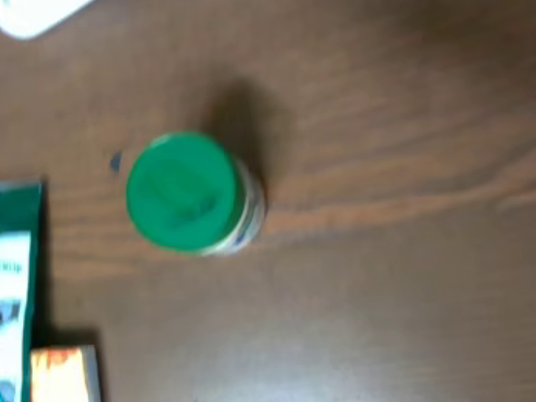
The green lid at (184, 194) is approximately 6.7 cm in width.
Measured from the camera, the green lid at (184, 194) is 27.6 cm away.
